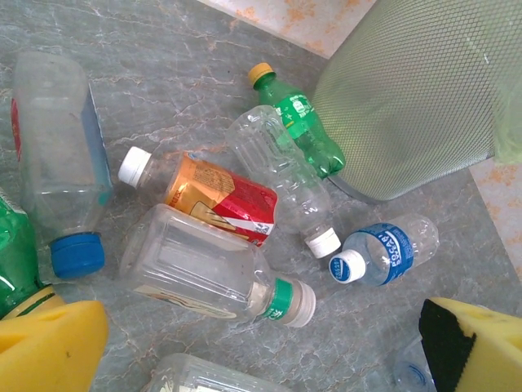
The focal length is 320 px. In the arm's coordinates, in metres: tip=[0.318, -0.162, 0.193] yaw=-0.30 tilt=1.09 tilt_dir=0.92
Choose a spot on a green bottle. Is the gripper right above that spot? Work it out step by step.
Green bottle: pixel (298, 118)
Where the gripper would land: (126, 356)
Gap right in the picture ≈ 0.125 m
Gap up in the picture ≈ 0.239 m
Picture right, in the arm's axes = (cos(yaw), sin(yaw)) = (cos(-0.30), sin(-0.30)) = (0.955, -0.296)
Picture up, in the arm's axes = (-sin(yaw), cos(yaw)) = (0.296, 0.955)
Move = gap right × picture right + gap up × picture up = 0.125 × (0.955, -0.296) + 0.239 × (0.296, 0.955) = (0.190, 0.191) m
Goal = tip + move = (0.318, -0.162) + (0.190, 0.191) = (0.508, 0.029) m
Distance to move = √(0.190² + 0.191²) = 0.269 m
Lined up (within 0.02 m)? 0.269 ≥ 0.02, so no
